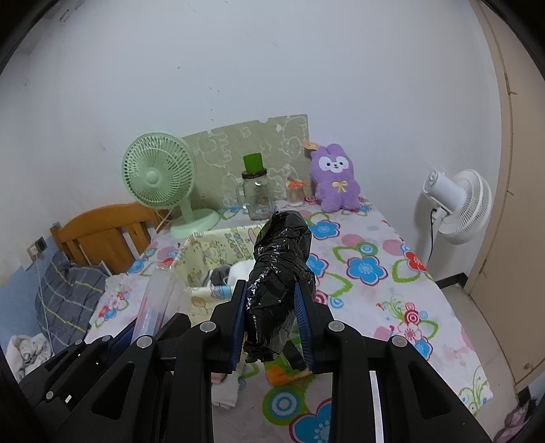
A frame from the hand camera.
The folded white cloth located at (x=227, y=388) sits 20.2 centimetres from the camera.
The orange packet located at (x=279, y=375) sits 20.4 centimetres from the camera.
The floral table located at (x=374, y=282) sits 32.9 centimetres from the camera.
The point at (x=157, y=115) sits 56.3 centimetres from the camera.
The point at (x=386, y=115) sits 55.8 centimetres from the camera.
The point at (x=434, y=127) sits 55.0 centimetres from the camera.
